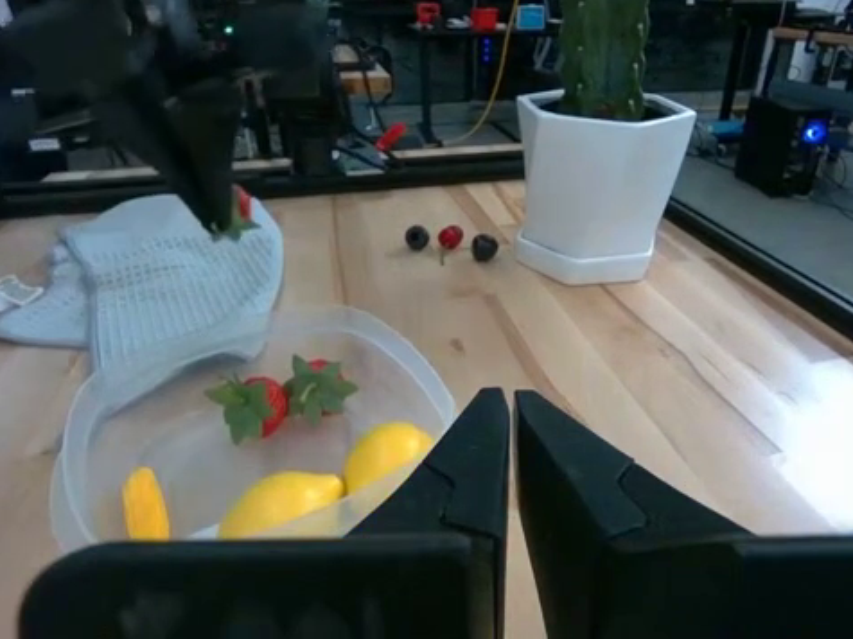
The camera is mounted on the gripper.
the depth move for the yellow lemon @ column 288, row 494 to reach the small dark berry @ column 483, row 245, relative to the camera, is farther
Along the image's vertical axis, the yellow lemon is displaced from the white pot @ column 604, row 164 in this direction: down.
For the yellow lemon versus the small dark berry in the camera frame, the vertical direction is down.
